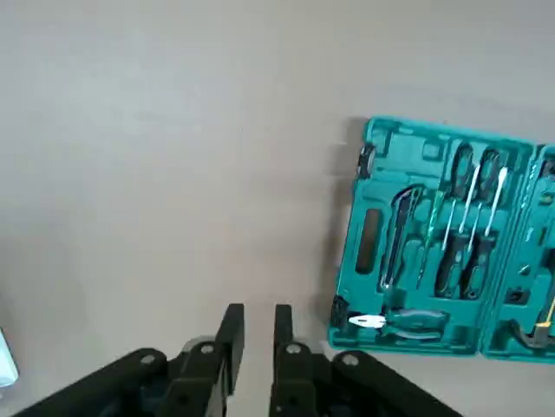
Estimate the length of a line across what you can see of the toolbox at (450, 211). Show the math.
Actual span ~ 35.8 cm
Opposite edges: (441, 354), (456, 128)
Span in the image = sqrt((456 - 441)**2 + (354 - 128)**2) = 226 px
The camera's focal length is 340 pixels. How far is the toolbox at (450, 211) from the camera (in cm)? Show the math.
Depth = focal length * actual span / span in the image = 340 * 35.8 / 226 = 53.9 cm
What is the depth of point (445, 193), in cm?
49.4
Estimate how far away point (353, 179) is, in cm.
50.3
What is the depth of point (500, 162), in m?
0.491
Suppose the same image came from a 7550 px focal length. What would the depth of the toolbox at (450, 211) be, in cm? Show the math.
Depth = focal length * actual span / span in the image = 7550 * 35.8 / 226 = 1196.0 cm
